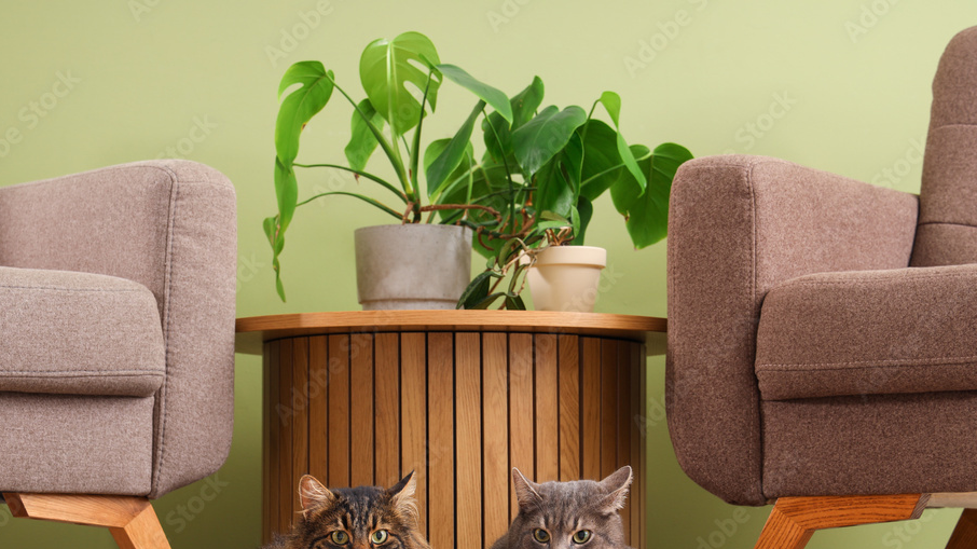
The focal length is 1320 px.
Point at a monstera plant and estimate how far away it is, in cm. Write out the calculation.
Location: (373, 129)
Edge pixels: (263, 224), (468, 73)
Size in the image = sqrt((468 - 263)^2 + (224 - 73)^2) = 255 px
Real size: about 36.3 cm
Depth = focal length * real size / size in the image = 1320 * 36.3 / 255 = 187.9 cm
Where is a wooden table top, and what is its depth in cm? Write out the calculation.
Location: (446, 323)
Edge pixels: (236, 326), (663, 323)
Size in the image = sqrt((663 - 236)^2 + (326 - 323)^2) = 427 px
Real size: about 55.9 cm
Depth = focal length * real size / size in the image = 1320 * 55.9 / 427 = 172.8 cm
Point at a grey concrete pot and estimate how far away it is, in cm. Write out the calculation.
Location: (412, 265)
Edge pixels: (356, 270), (470, 261)
Size in the image = sqrt((470 - 356)^2 + (270 - 261)^2) = 114 px
Real size: about 16.2 cm
Depth = focal length * real size / size in the image = 1320 * 16.2 / 114 = 187.6 cm
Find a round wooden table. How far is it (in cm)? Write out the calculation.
Location: (450, 410)
Edge pixels: (265, 410), (641, 410)
Size in the image = 641 - 265 = 376 px
Real size: about 49.7 cm
Depth = focal length * real size / size in the image = 1320 * 49.7 / 376 = 174.5 cm
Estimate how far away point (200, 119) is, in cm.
225.2
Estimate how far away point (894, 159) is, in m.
2.252
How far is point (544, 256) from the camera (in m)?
1.880
